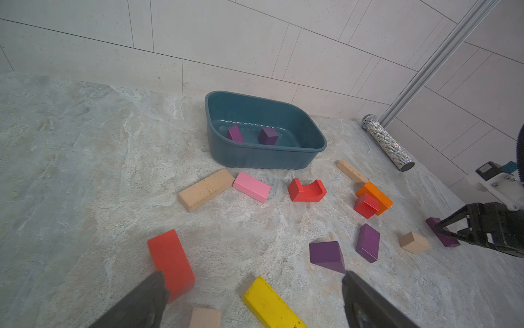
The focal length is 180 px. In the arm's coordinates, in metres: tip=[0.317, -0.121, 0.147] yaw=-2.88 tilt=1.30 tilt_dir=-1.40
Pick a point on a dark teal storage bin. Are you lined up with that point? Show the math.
Dark teal storage bin: at (255, 113)
Going straight down, the gripper lands at: (218, 321)
Offset right in the picture ≈ 0.031 m
Offset up in the picture ≈ 0.379 m
Picture right, in the arm's axes = (cos(yaw), sin(yaw)) = (cos(-2.88), sin(-2.88)) = (-0.966, -0.259)
Picture up, in the arm's axes = (-sin(yaw), cos(yaw)) = (0.259, -0.966)
Move = offset right * picture right + offset up * picture up = 0.031 * (-0.966, -0.259) + 0.379 * (0.259, -0.966) = (0.068, -0.374) m
Goal = tip + move = (0.317, -0.121) + (0.068, -0.374) = (0.385, -0.495) m
Length of the move = sqrt(0.068^2 + (-0.374)^2) = 0.380 m
Lined up (within 0.02 m)? 0.380 >= 0.02, so no
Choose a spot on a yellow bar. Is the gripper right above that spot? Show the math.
Yellow bar: at (261, 298)
Going straight down, the gripper lands at: (218, 321)
Offset right in the picture ≈ 0.045 m
Offset up in the picture ≈ 0.022 m
Picture right, in the arm's axes = (cos(yaw), sin(yaw)) = (cos(-2.88), sin(-2.88)) = (-0.966, -0.259)
Picture up, in the arm's axes = (-sin(yaw), cos(yaw)) = (0.259, -0.966)
Move = offset right * picture right + offset up * picture up = 0.045 * (-0.966, -0.259) + 0.022 * (0.259, -0.966) = (-0.038, -0.033) m
Goal = tip + move = (0.317, -0.121) + (-0.038, -0.033) = (0.279, -0.154) m
Length of the move = sqrt((-0.038)^2 + (-0.033)^2) = 0.050 m
Lined up (within 0.02 m)? 0.050 >= 0.02, so no
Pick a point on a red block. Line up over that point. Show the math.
Red block: at (366, 204)
Going straight down, the gripper lands at: (218, 321)
Offset right in the picture ≈ 0.262 m
Offset up in the picture ≈ 0.179 m
Picture right, in the arm's axes = (cos(yaw), sin(yaw)) = (cos(-2.88), sin(-2.88)) = (-0.966, -0.259)
Picture up, in the arm's axes = (-sin(yaw), cos(yaw)) = (0.259, -0.966)
Move = offset right * picture right + offset up * picture up = 0.262 * (-0.966, -0.259) + 0.179 * (0.259, -0.966) = (-0.207, -0.241) m
Goal = tip + move = (0.317, -0.121) + (-0.207, -0.241) = (0.110, -0.362) m
Length of the move = sqrt((-0.207)^2 + (-0.241)^2) = 0.318 m
Lined up before moving (within 0.02 m)? 0.318 >= 0.02, so no
